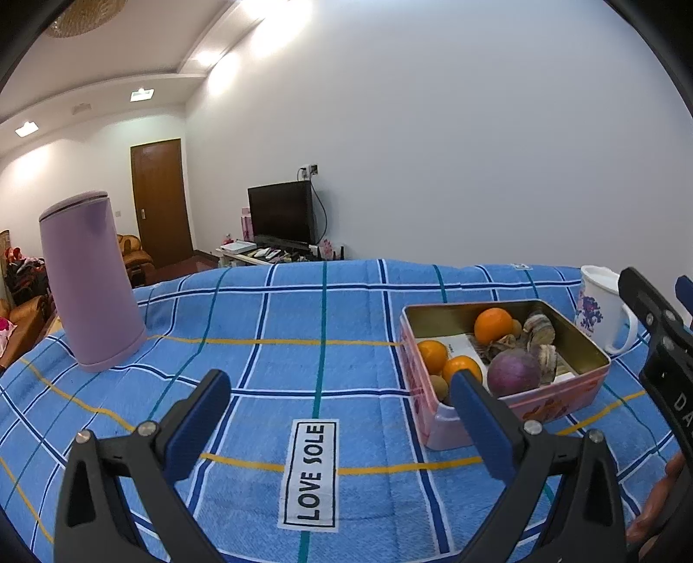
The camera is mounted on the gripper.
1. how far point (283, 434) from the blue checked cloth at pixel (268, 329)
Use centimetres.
The Euclidean distance from point (283, 434) to the blue checked cloth at pixel (268, 329) measures 15.4 cm.
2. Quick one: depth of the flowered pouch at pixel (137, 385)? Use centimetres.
No flowered pouch in view, so I can't say.
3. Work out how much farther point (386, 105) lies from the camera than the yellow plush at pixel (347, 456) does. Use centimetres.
This image doesn't seem to have a yellow plush in it.
